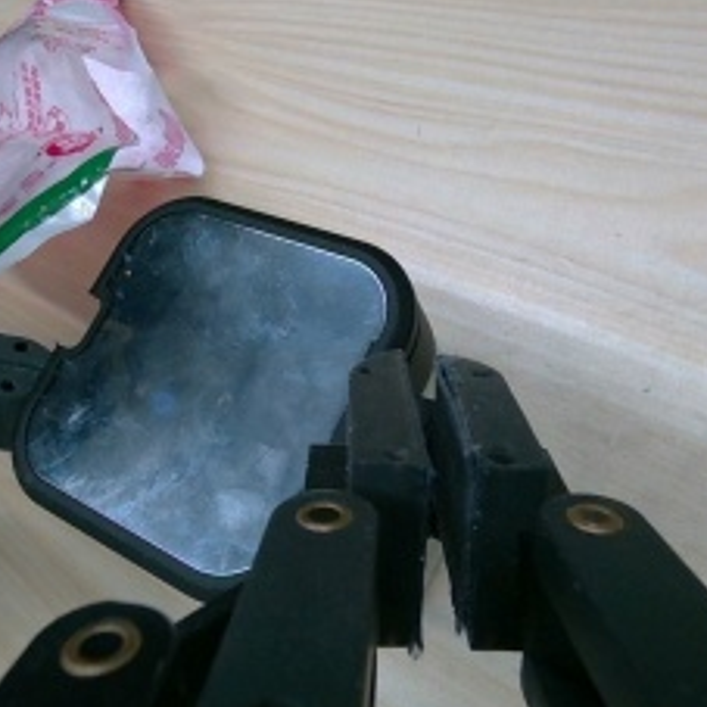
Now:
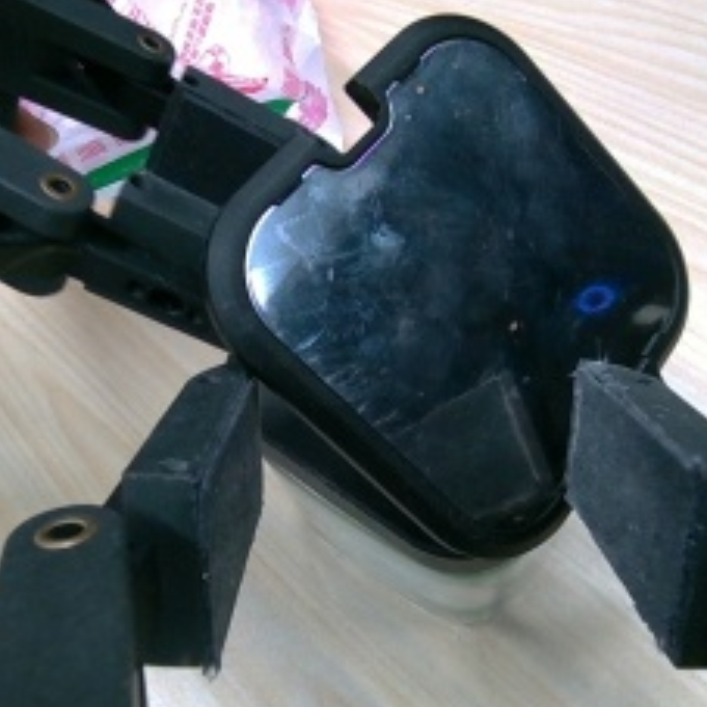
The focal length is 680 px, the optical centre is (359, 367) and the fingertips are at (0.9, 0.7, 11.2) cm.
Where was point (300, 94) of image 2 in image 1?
[131, 138]
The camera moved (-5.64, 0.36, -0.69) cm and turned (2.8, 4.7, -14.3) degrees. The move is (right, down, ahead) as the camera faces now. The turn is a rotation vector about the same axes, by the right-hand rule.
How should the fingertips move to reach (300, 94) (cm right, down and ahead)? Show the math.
In image 1: (131, 138)
Lens distortion: small
Corrected for the turn = (131, 138) rotated by (-2.8, -4.7, 14.3) degrees = (133, 112)
Disparity in x = 133 - 300 = -167 px
Pixels from centre = 133 - 359 = -226 px
Depth = (focal length * move right - pixels from centre * move ahead) / disparity = (680 * (-5.64) - (-226) * (-0.69)) / (-167) = (-3835.2 - 155.94) / (-167) = -3991.14 / (-167) = 23.9 cm
Right of the camera = (x - centre x) * depth / focal length = (300 - 359) * 23.9 / 680 = -2.1 cm
Down from the camera = (y - centre y) * depth / focal length = (94 - 367) * 23.9 / 680 = -9.6 cm
From the fingertips = (right, down, depth) - fingertips = (-2.1, -9.6, 23.9) - (0.9, 0.7, 11.2) = (-3.0, -10.3, 12.7) cm
Is that point where the fingertips would close? no
